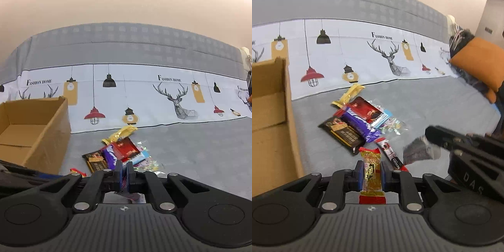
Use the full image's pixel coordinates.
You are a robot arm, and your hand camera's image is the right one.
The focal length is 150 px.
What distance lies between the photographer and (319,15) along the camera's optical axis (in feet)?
1.335

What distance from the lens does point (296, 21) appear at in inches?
14.13

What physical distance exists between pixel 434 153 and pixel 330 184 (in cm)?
12.2

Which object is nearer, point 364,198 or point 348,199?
point 364,198

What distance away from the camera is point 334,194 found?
68 mm

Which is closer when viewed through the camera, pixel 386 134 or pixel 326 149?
pixel 326 149

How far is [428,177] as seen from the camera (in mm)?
91

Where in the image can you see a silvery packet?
(417, 151)

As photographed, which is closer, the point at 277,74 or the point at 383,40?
the point at 277,74

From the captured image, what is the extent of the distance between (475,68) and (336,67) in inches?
36.79

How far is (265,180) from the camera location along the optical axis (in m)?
0.177

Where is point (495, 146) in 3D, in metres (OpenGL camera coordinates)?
(0.121, -0.019, -0.110)

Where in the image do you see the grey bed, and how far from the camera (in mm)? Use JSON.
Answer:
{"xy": [444, 108], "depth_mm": 523}

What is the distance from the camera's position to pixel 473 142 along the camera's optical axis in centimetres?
12.7

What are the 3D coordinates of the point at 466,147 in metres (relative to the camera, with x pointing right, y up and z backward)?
(0.076, -0.018, -0.105)

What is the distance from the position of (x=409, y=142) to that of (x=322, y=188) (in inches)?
11.54

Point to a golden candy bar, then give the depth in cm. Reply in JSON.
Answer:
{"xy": [371, 172], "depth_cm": 13.4}

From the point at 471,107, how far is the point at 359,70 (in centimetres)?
55.8

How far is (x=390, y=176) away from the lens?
0.356ft

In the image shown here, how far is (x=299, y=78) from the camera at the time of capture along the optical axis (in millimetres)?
390
